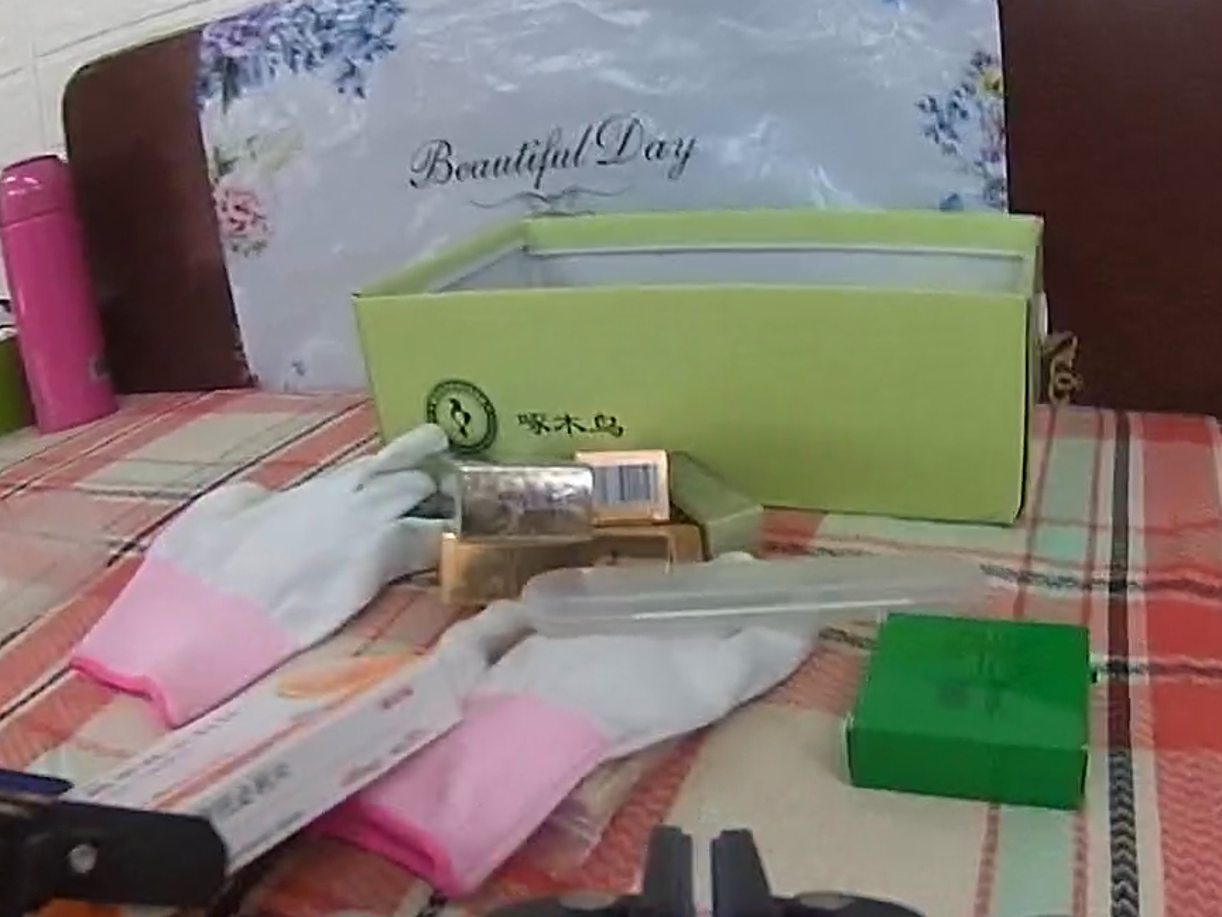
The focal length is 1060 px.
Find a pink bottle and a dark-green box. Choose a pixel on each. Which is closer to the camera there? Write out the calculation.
Pink bottle: at (52, 308), depth: about 61.8 cm
Dark-green box: at (964, 704), depth: about 25.8 cm
Comparison: 25.8 < 61.8
Closer: dark-green box
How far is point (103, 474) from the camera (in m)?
0.523
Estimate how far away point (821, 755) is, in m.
0.276
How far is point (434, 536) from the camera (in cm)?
37.8
